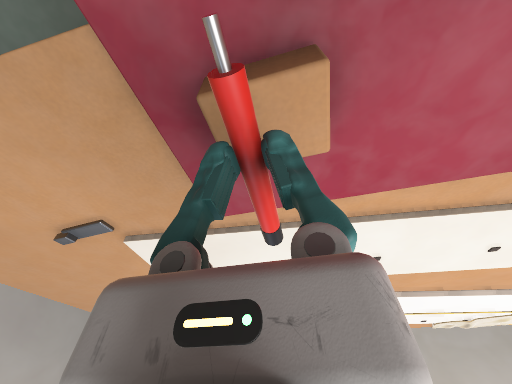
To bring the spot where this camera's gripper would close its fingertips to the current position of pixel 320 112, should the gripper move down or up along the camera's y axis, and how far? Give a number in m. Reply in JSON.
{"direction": "up", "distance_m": 0.041}

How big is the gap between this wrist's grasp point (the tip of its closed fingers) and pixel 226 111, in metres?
0.03

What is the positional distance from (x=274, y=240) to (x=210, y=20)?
0.471 feet

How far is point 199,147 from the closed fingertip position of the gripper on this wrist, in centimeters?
14.0

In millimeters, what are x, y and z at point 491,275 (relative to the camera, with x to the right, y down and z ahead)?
(624, 221, 557)

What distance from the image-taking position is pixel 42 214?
0.34 m

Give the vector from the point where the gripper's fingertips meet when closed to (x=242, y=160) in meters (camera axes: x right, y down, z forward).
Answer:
(-0.004, 0.006, -0.009)

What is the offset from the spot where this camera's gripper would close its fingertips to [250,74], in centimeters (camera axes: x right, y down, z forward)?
(-0.1, -6.6, 3.7)

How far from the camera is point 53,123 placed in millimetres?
227

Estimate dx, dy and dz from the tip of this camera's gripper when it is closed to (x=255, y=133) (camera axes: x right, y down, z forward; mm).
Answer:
(3, -6, -17)

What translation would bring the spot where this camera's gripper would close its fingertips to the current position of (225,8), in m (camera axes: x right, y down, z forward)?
(-0.019, -0.112, 0.034)

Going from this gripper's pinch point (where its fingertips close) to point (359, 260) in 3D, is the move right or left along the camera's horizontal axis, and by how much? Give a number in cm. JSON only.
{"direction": "right", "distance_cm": 2.6}

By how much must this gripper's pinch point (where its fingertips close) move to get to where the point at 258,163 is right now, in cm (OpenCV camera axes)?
(0.5, 0.7, -0.6)

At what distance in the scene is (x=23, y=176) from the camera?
282mm

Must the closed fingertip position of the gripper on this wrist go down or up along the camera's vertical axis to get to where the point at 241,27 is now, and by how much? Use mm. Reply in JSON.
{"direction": "up", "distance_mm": 105}

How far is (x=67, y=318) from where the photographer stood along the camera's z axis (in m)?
1.24

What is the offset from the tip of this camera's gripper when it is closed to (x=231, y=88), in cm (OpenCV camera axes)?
(-0.7, -1.9, -3.6)

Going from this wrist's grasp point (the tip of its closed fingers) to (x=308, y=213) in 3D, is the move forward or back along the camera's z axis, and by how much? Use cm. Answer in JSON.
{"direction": "back", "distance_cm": 4.5}
